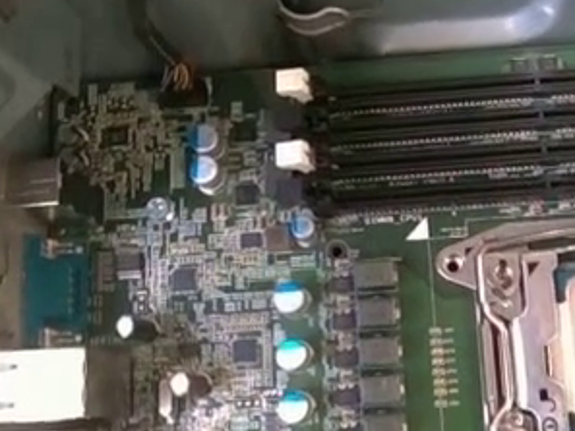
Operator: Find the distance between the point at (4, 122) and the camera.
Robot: 7.1 in
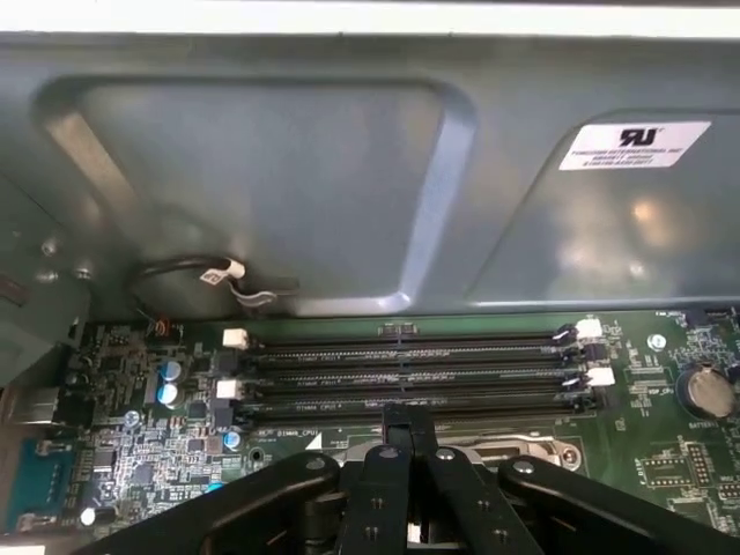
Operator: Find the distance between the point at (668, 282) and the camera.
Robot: 7.5 in
